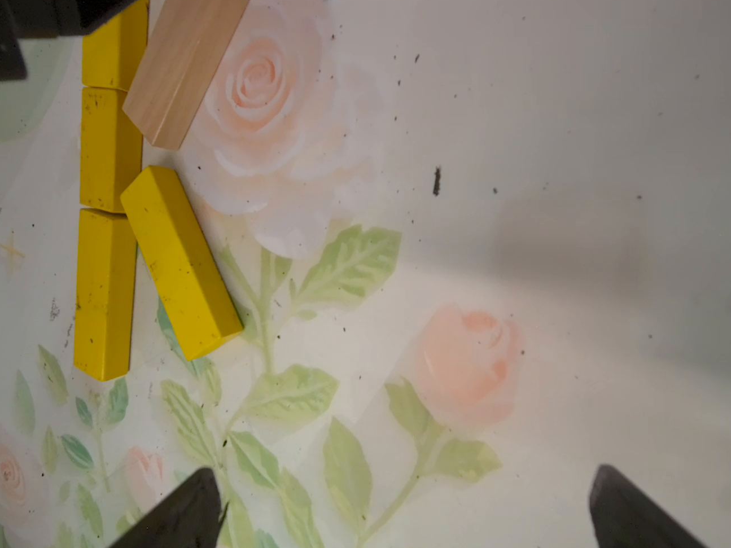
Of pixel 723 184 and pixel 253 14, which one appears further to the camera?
pixel 253 14

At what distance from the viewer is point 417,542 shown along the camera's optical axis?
17.2 centimetres

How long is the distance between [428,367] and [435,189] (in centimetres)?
6.9

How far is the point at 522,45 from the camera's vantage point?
12.9 centimetres

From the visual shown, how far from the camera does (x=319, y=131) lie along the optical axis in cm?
17.3

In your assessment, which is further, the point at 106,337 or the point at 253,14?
the point at 106,337

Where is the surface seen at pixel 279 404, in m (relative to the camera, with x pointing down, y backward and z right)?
(0.062, -0.202, -0.043)

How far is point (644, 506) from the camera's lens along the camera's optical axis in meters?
0.073

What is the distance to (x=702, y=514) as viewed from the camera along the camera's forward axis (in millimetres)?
118

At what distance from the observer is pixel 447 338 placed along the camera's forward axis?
0.154 meters

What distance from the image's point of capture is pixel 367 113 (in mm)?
161

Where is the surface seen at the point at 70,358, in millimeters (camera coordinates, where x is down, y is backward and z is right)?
(53, -286, -202)

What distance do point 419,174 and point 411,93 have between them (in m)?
0.030

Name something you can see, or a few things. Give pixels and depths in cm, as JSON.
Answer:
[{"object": "yellow stem", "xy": [103, 291], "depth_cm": 23.4}]

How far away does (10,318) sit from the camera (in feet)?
1.043

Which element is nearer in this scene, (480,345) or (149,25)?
(480,345)

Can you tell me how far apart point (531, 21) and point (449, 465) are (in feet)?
0.539

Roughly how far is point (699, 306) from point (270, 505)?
215mm
